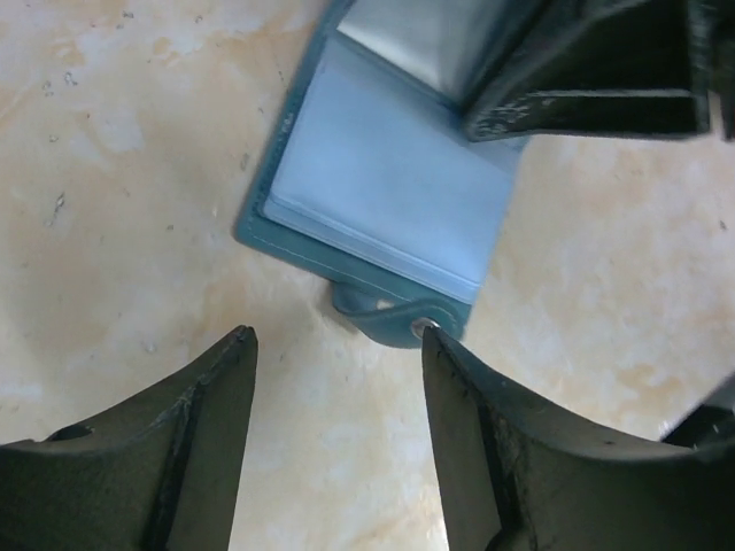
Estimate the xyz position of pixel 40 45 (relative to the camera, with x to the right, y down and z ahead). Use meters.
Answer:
(-0.100, -0.070, 0.144)

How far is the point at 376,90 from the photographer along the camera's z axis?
185 mm

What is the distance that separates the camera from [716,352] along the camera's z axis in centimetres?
29.9

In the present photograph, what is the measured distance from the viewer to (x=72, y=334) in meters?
0.151

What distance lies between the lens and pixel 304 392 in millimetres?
187

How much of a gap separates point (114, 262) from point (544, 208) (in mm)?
185

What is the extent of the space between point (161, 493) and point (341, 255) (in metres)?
0.125

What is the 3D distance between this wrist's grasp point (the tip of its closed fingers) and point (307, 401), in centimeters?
5.0

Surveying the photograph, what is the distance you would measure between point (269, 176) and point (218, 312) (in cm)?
5.1

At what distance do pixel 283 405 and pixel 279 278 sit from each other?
0.048 metres

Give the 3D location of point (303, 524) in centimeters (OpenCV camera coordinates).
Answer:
(-2.5, 9.6, 18.9)

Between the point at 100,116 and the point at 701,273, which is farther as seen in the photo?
the point at 701,273

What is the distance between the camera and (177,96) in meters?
0.162

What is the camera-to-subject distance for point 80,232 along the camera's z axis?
0.151 meters

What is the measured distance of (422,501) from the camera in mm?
213

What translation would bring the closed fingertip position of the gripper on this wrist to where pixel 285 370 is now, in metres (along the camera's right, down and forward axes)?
(-0.022, 0.016, 0.034)

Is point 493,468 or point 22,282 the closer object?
point 493,468

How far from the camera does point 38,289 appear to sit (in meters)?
0.147

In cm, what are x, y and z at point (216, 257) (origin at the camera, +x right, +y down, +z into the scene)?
(-5.3, -0.6, 17.0)

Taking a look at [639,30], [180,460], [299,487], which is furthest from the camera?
[299,487]

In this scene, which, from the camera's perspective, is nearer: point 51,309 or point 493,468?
point 493,468

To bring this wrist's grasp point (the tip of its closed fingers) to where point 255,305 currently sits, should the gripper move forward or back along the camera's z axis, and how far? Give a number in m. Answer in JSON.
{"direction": "forward", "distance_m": 0.028}

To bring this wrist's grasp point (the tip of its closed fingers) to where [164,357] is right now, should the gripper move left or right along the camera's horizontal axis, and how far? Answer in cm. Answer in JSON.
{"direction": "left", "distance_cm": 6.0}

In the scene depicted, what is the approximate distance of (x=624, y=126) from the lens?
169mm

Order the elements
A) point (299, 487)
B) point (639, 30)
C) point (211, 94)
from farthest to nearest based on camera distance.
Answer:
point (299, 487) → point (211, 94) → point (639, 30)

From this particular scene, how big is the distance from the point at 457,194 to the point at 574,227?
0.076 metres

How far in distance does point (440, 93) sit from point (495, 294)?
0.090 metres
